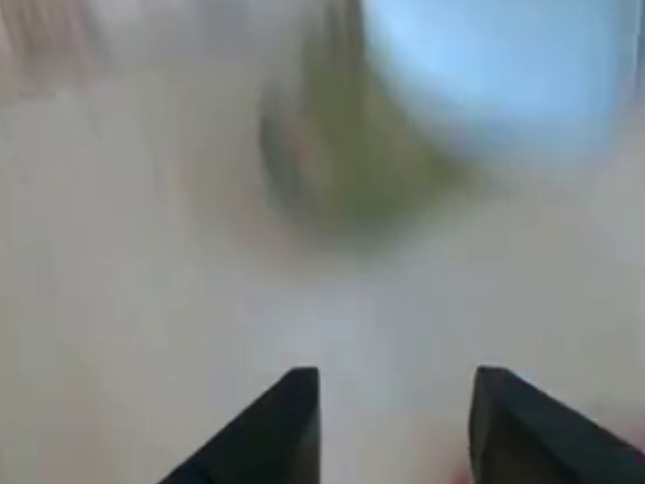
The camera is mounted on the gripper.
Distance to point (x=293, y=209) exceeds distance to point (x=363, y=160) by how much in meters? 0.055m
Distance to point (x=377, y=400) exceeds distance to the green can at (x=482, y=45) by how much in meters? 0.079m
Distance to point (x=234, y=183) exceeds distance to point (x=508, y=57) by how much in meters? 0.081m
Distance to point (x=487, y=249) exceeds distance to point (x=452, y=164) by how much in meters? 0.081m
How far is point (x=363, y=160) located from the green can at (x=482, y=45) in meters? 0.041m
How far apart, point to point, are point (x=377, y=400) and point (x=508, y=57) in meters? 0.117m
